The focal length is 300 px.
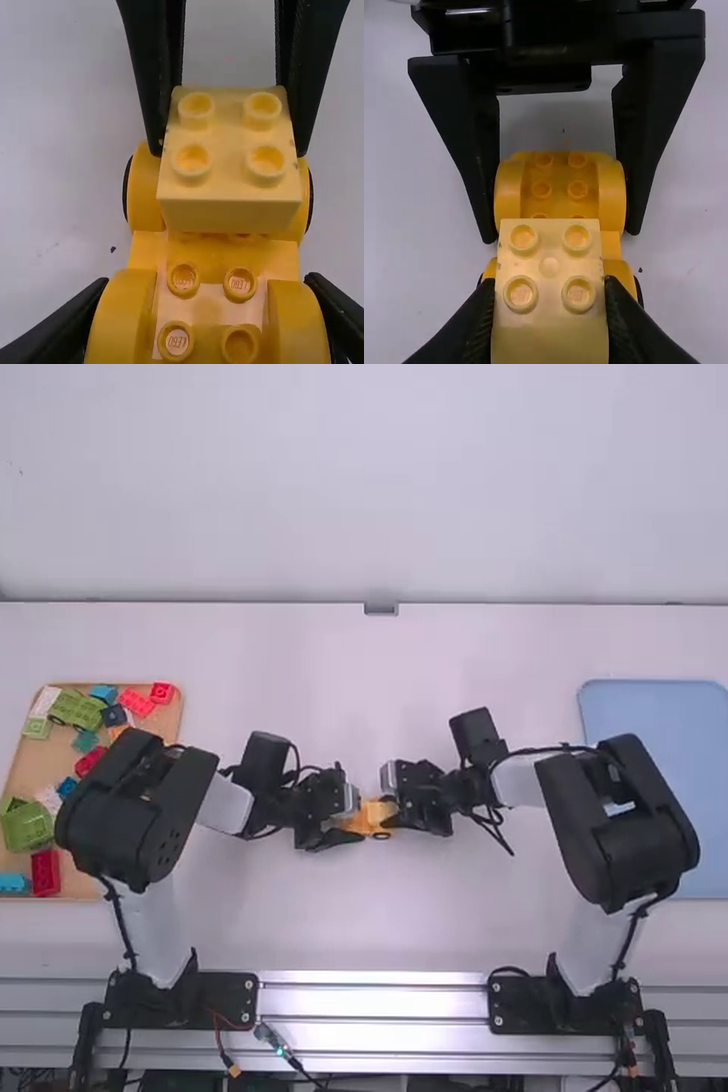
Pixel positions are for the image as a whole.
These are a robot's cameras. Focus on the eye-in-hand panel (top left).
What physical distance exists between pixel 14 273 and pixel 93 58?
122mm

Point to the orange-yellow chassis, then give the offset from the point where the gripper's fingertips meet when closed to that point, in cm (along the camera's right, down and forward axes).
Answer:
(211, 255), offset (0.1, -1.4, -0.8)

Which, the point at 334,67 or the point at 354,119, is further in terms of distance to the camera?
the point at 334,67

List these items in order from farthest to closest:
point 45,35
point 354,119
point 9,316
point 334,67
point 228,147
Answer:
point 45,35 → point 334,67 → point 354,119 → point 9,316 → point 228,147

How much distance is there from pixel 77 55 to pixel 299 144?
0.480 feet

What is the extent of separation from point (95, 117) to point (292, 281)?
0.117m

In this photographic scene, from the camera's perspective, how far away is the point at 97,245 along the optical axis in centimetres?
11.5

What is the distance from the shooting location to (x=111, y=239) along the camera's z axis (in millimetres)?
116

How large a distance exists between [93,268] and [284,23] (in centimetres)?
10.7

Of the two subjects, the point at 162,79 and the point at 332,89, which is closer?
the point at 162,79

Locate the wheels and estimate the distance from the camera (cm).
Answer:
(311, 201), 9.2 cm

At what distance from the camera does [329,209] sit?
0.116 m

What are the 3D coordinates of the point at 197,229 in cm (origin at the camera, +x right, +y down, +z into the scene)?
(0.4, 1.3, 8.1)

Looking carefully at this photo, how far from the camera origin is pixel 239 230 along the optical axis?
80 mm

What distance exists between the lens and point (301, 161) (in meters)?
0.090

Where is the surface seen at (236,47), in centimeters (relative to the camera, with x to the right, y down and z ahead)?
(3.2, -8.0, 17.3)

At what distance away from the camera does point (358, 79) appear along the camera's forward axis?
154 mm

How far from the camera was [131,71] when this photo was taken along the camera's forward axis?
166 millimetres

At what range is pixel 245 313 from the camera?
0.079 meters
